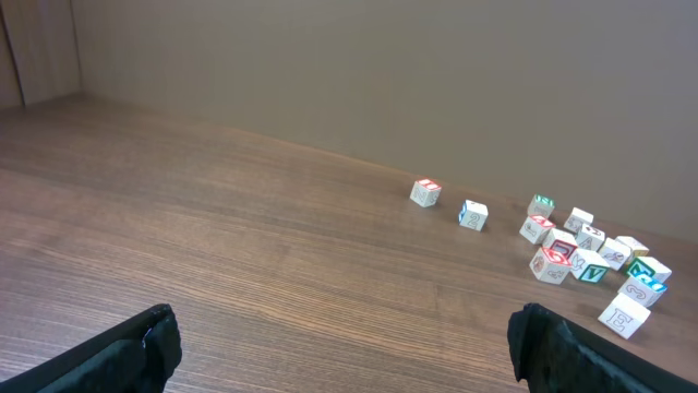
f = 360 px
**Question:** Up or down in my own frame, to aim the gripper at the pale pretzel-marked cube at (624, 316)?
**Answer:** down

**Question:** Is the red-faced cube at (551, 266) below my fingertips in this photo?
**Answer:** no

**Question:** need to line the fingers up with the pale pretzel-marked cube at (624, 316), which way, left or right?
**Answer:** right

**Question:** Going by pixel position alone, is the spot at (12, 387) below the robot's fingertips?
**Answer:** yes

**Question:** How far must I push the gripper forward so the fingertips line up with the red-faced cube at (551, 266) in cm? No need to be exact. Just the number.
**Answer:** 27

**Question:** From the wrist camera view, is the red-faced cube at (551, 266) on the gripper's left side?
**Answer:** no

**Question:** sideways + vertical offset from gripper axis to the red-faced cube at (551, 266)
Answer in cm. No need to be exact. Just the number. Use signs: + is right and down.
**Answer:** 24, 19

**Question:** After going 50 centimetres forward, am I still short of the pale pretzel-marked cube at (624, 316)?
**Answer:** no

